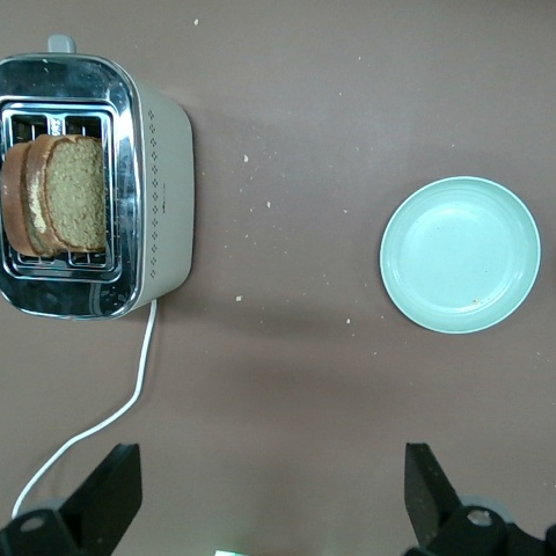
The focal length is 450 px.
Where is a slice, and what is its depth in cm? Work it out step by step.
Pixel: (65, 182)
Edge pixels: (64, 136), (67, 251)
Size in the image = sqrt((67 - 64)^2 + (251 - 136)^2) = 115 px
Physical size: about 10.2 cm
Depth = focal length * physical size / size in the image = 450 * 10.2 / 115 = 39.9 cm
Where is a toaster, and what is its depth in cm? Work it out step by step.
Pixel: (60, 92)
Edge pixels: (84, 54), (94, 318)
Size in the image = sqrt((94 - 84)^2 + (318 - 54)^2) = 264 px
Physical size: about 24.4 cm
Depth = focal length * physical size / size in the image = 450 * 24.4 / 264 = 41.6 cm
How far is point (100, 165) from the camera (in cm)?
43.6
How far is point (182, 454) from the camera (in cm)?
65.9
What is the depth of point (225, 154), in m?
0.582
